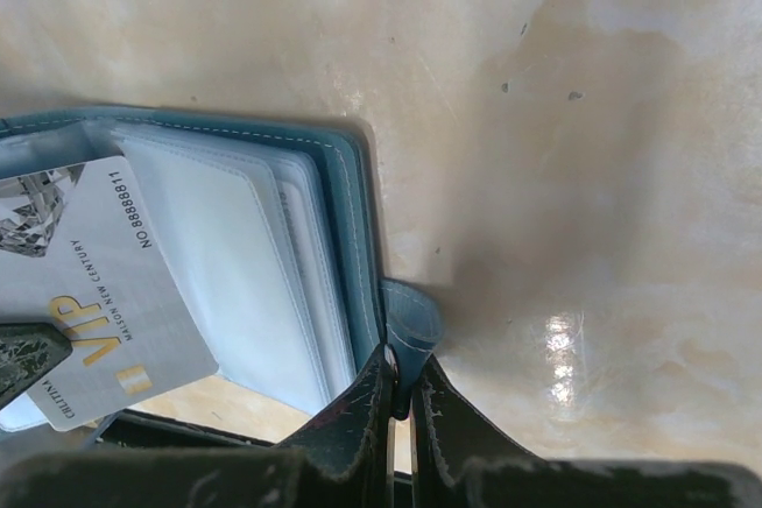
Determine how far the end effector tips are from the card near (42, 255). Use a full sentence.
=> Measured at the fingertips, my distance to the card is 0.105 m.
